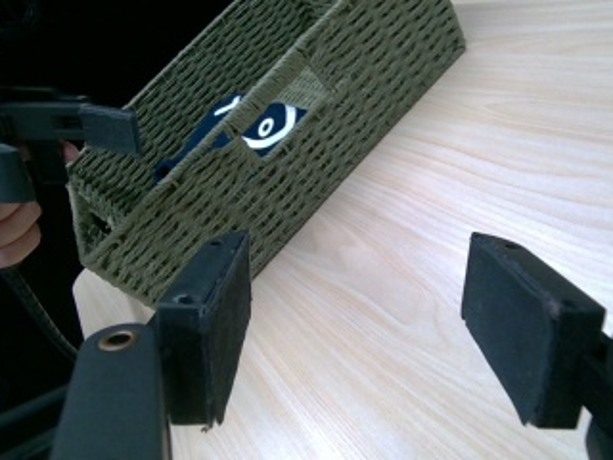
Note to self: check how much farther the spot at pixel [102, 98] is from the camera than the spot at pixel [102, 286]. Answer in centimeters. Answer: 33.2
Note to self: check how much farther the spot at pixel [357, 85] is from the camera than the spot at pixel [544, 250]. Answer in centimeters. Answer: 11.3
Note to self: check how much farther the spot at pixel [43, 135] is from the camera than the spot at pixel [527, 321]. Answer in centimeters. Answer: 17.2
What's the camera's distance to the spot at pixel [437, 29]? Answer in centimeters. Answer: 38.0
